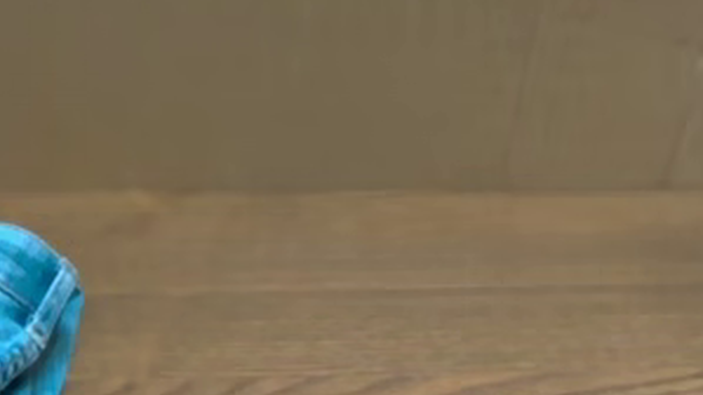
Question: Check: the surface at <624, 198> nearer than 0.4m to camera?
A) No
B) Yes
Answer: A

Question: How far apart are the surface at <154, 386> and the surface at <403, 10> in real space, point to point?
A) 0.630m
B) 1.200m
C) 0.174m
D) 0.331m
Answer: D

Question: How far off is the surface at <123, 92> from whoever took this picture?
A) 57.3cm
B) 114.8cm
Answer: A

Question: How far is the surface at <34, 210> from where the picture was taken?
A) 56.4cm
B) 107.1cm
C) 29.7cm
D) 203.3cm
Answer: A

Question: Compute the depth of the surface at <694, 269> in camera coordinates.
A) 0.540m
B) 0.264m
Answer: A

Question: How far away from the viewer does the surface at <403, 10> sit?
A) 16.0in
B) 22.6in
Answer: B

